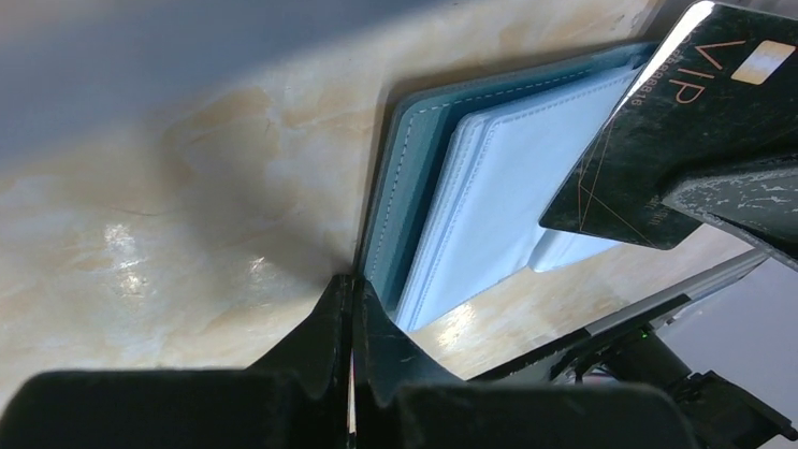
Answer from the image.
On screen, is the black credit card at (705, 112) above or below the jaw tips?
above
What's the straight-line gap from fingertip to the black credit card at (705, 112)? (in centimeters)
11.8cm
